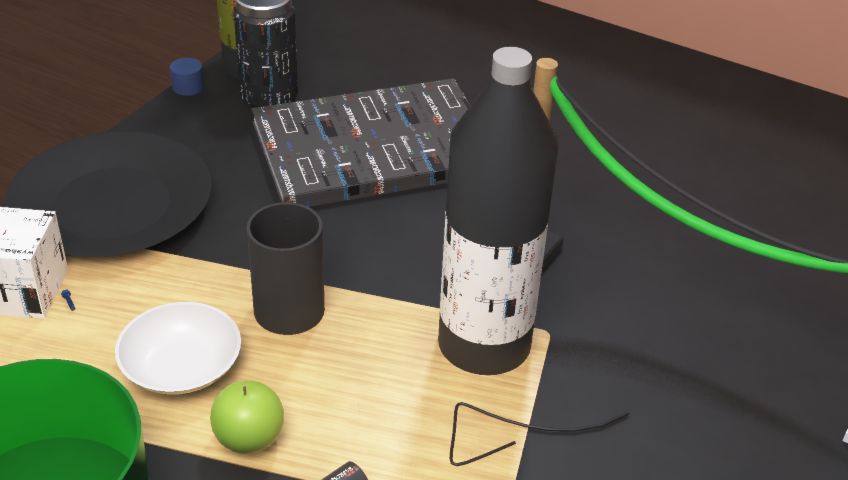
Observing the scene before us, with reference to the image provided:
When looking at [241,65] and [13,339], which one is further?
[241,65]

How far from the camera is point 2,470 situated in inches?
37.93

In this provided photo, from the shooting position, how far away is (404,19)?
154.5cm

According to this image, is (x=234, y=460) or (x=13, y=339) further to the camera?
(x=13, y=339)

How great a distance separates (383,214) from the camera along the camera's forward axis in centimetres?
123.8

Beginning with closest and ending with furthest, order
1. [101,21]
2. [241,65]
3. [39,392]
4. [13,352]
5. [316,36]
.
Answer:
[39,392]
[13,352]
[241,65]
[316,36]
[101,21]

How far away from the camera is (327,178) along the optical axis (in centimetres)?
124.9

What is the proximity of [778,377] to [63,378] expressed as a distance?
634 millimetres

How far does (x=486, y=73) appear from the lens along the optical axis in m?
1.45

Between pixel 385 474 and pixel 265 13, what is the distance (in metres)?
0.56

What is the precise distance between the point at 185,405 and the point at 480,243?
0.30m

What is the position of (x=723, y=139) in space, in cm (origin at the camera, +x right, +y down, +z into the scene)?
(35.0, -11.7, 136.3)

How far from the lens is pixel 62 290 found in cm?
112.0

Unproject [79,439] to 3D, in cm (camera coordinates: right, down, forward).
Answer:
(-29.2, 16.9, 99.1)

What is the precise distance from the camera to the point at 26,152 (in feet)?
8.78

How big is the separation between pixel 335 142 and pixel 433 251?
0.630 feet

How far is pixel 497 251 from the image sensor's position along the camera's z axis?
96.8cm
